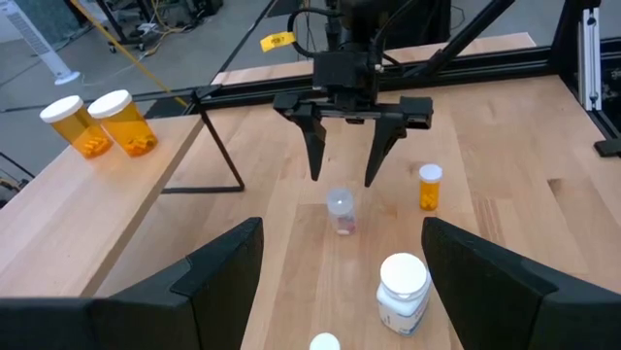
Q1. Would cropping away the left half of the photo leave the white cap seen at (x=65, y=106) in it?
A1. no

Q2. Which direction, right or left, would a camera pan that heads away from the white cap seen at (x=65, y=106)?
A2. right

